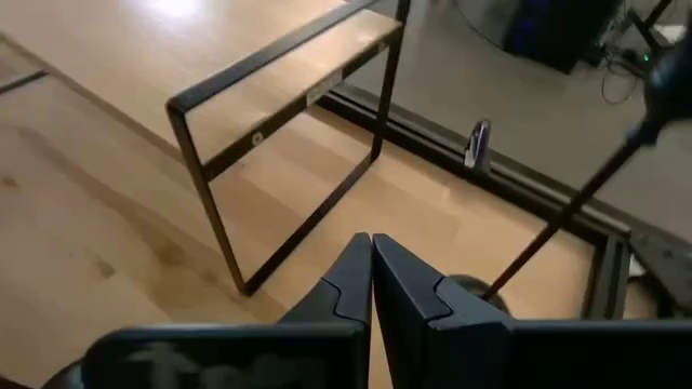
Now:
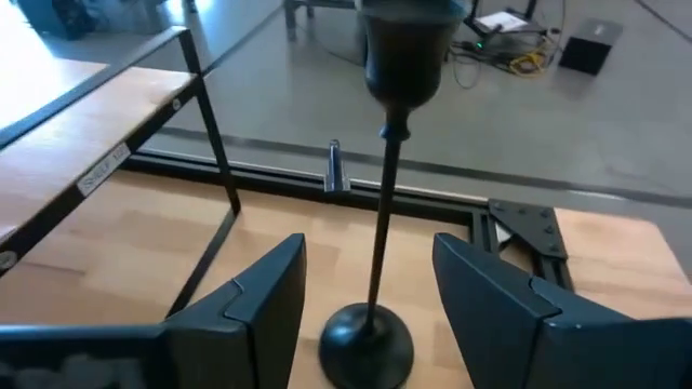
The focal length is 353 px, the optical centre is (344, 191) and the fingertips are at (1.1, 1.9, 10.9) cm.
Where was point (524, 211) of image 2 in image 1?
[671, 254]
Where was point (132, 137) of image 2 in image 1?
[346, 68]
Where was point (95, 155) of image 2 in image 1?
[322, 74]
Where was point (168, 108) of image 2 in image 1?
[374, 49]
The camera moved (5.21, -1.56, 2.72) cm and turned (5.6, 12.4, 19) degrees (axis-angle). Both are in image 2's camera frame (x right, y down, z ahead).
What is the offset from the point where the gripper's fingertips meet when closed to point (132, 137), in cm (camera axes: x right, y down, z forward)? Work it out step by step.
Match in image 1: (346, 68)
Lens distortion: small
Corrected for the turn = (346, 68) rotated by (-5.6, -12.4, -19) degrees = (236, 120)
Parallax in x = 236 - 132 = 104 px
Pixels from centre = 236 - 344 = -108 px
Depth = (focal length * move right - pixels from centre * move ahead) / parallax = (353 * 5.21 - (-108) * 2.72) / 104 = (1839.13 - (-293.76)) / 104 = 2132.89 / 104 = 20.5 cm
Right of the camera ~ -12.5 cm
Down from the camera ~ -3.2 cm
Offset = (right, down, depth) - fingertips = (-12.5, -3.2, 20.5) - (1.1, 1.9, 10.9) = (-13.6, -5.1, 9.6) cm
Would the fingertips close on that exact spot? no
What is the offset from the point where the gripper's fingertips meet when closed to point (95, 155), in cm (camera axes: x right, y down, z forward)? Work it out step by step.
Match in image 1: (322, 74)
Lens distortion: small
Corrected for the turn = (322, 74) rotated by (-5.6, -12.4, -19) degrees = (213, 133)
Parallax in x = 213 - 95 = 118 px
Pixels from centre = 213 - 344 = -131 px
Depth = (focal length * move right - pixels from centre * move ahead) / parallax = (353 * 5.21 - (-131) * 2.72) / 118 = (1839.13 - (-356.32)) / 118 = 2195.45 / 118 = 18.6 cm
Right of the camera ~ -13.3 cm
Down from the camera ~ -2.0 cm
Offset = (right, down, depth) - fingertips = (-13.3, -2.0, 18.6) - (1.1, 1.9, 10.9) = (-14.4, -3.9, 7.7) cm
Would the fingertips close on that exact spot? no
